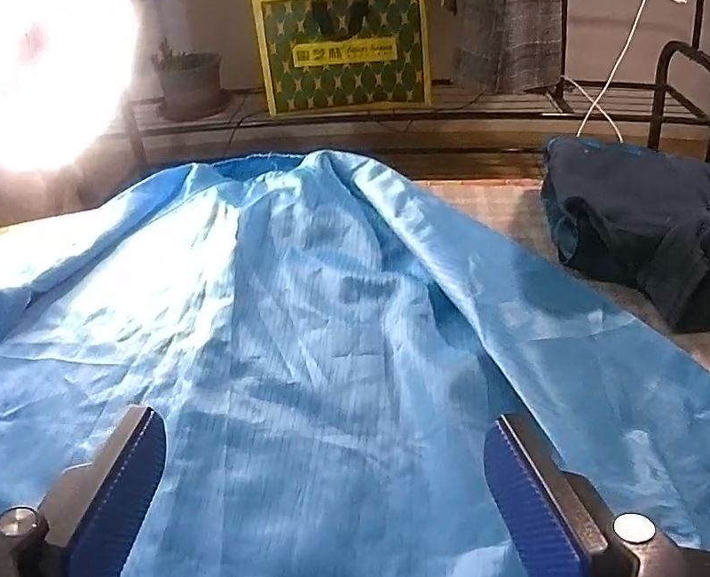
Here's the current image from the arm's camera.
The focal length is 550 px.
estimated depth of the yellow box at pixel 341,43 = 100.5 cm
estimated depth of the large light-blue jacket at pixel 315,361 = 41.9 cm
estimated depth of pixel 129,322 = 47.0 cm
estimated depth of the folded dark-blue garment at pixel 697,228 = 42.5 cm
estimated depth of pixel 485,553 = 27.2 cm
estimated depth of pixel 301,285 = 49.1 cm
